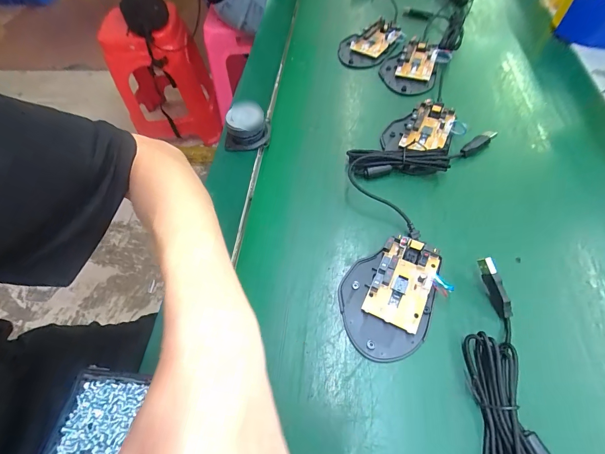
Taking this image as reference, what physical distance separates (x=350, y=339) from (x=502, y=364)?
106 millimetres

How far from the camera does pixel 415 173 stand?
327mm

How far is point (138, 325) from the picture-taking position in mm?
463

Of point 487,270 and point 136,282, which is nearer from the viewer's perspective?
point 487,270

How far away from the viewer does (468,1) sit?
46.9 centimetres

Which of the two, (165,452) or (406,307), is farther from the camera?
(406,307)

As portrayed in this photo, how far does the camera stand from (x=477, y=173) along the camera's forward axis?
0.325m

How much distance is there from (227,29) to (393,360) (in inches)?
40.77

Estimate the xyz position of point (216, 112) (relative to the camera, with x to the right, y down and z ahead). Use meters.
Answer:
(-0.331, -0.443, 1.231)

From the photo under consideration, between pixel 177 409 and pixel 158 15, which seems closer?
pixel 177 409

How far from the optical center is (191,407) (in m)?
0.154

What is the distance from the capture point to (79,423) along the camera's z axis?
22.0cm

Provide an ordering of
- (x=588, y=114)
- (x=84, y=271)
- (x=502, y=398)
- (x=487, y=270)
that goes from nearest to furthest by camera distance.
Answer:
1. (x=502, y=398)
2. (x=487, y=270)
3. (x=588, y=114)
4. (x=84, y=271)

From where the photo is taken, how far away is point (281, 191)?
2.681 ft

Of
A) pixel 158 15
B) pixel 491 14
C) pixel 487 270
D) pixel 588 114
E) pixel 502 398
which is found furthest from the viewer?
pixel 158 15

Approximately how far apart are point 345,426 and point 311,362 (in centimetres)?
4.7

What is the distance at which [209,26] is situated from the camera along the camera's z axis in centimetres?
97.4

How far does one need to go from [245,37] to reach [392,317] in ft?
3.363

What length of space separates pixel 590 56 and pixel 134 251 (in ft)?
3.996

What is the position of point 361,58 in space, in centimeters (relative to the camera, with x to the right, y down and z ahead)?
(8.2, -23.2, 43.6)

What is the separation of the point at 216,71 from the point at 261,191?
1.733 ft

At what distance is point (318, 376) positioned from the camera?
235 mm

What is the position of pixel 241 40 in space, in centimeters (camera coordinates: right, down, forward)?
(-19.6, -59.9, 101.9)
